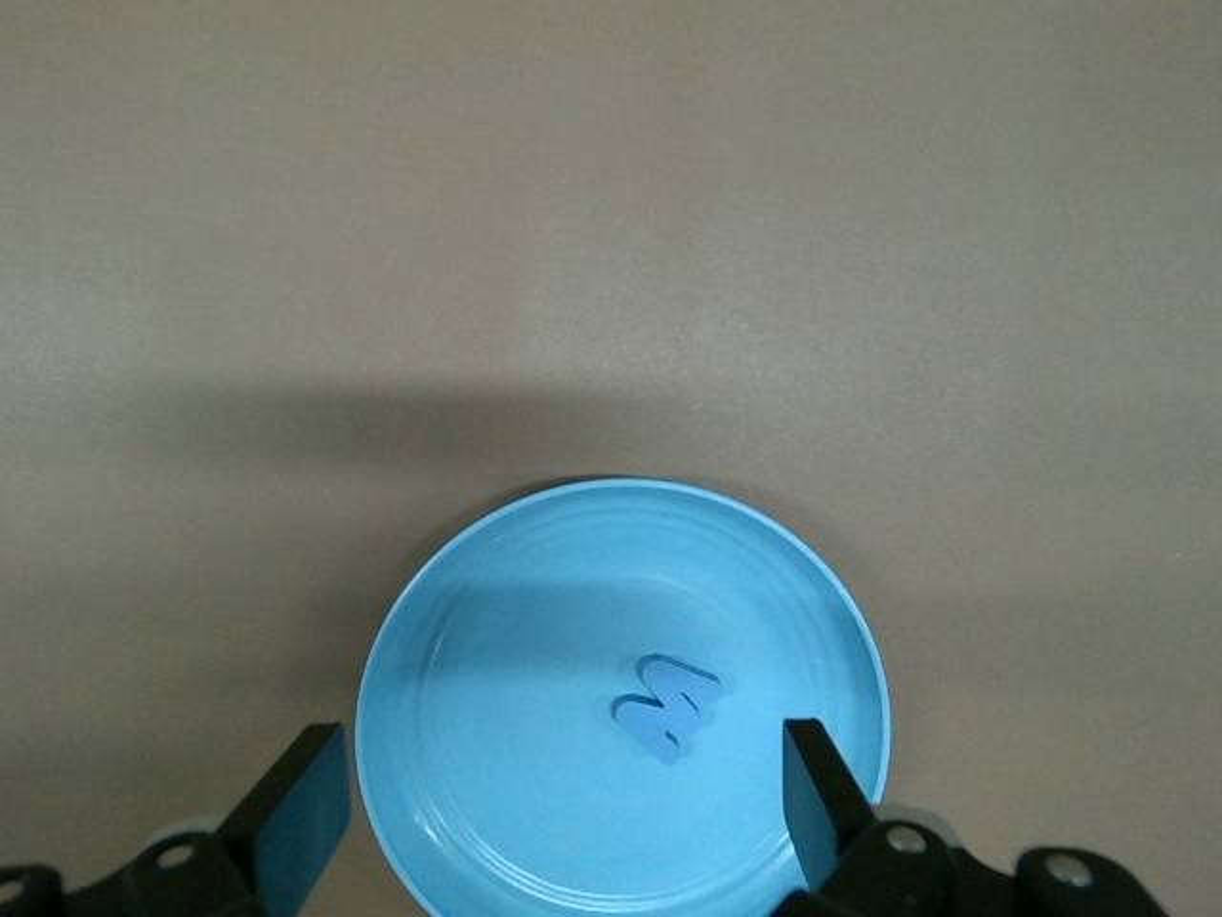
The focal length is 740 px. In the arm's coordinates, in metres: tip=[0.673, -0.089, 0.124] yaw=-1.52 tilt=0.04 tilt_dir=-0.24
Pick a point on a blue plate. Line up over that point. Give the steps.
Blue plate: pixel (587, 673)
Spot straight below the gripper: (580, 591)
Offset right in the image ≈ 0.002 m
Offset up in the image ≈ -0.032 m
Image right, in the arm's axes = (cos(yaw), sin(yaw)) = (cos(-1.52), sin(-1.52)) = (0.051, -0.999)
Image up, in the arm's axes = (-sin(yaw), cos(yaw)) = (0.999, 0.051)
Move = offset right · image right + offset up · image up = 0.002 · (0.051, -0.999) + (-0.032) · (0.999, 0.051) = (-0.032, -0.004) m
New position = tip + move = (0.673, -0.089) + (-0.032, -0.004) = (0.641, -0.093) m
Distance to move = √((-0.032)² + (-0.004)²) = 0.032 m
Lined up already (within 0.02 m)? 0.032 ≥ 0.02, so no
